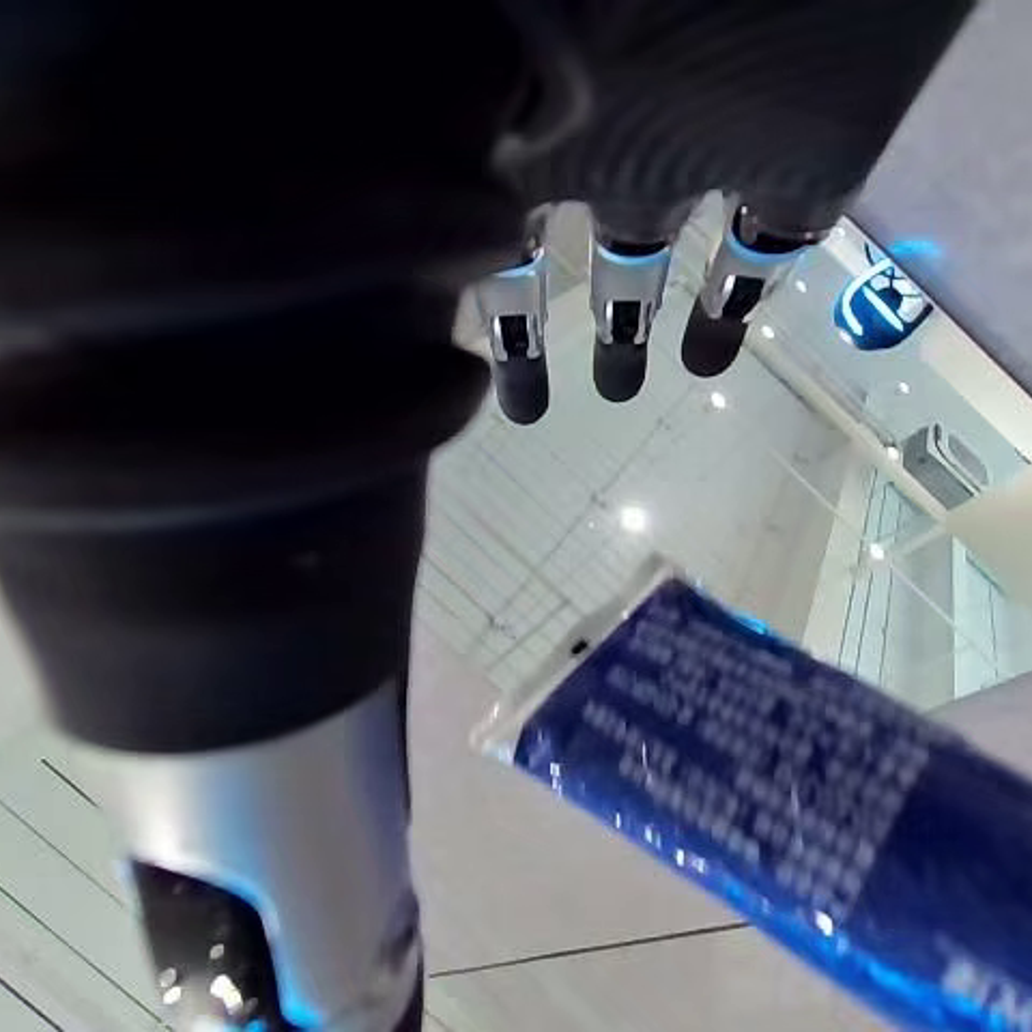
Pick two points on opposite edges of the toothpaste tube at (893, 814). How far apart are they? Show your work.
Real span ≈ 4.2 cm
Edges: (813, 963), (940, 729)
Span in the image = √((940 - 813)² + (963 - 729)²) = 266 px
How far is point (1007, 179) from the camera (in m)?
0.333
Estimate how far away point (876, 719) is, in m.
0.109
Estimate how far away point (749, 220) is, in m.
0.099
